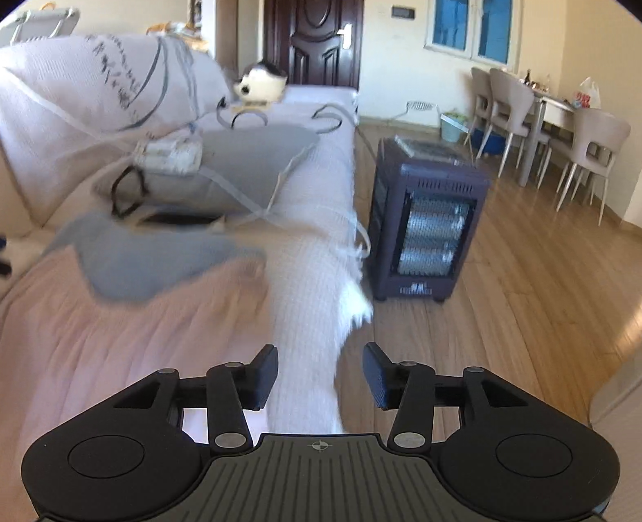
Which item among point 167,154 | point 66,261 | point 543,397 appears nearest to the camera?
point 66,261

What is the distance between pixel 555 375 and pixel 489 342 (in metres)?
0.24

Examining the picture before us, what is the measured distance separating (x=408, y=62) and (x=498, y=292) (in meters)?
2.71

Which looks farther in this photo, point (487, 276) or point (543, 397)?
point (487, 276)

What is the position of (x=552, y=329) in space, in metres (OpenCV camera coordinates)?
(0.769, 0.218, 0.778)

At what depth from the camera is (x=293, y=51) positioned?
2.74m

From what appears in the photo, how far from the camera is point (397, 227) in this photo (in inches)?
28.11

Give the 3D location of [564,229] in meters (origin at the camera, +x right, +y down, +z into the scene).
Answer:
(1.449, -0.208, 1.381)

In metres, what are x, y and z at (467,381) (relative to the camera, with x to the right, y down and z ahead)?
(0.042, 0.034, 0.075)

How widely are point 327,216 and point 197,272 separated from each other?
0.28 metres

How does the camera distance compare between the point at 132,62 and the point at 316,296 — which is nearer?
the point at 316,296

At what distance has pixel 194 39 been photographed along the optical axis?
109.6cm

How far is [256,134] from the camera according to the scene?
529 mm

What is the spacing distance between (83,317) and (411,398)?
262 millimetres

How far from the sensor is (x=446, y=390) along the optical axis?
0.08m

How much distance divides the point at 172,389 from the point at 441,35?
3534 mm

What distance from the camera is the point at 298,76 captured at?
290.4cm

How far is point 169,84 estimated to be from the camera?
90.2 cm

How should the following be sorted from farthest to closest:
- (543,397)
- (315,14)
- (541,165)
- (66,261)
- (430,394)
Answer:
1. (315,14)
2. (541,165)
3. (543,397)
4. (66,261)
5. (430,394)

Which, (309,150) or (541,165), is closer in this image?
(309,150)

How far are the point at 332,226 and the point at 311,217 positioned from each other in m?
0.03

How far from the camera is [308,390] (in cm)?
25.1

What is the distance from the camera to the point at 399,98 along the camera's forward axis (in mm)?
2781
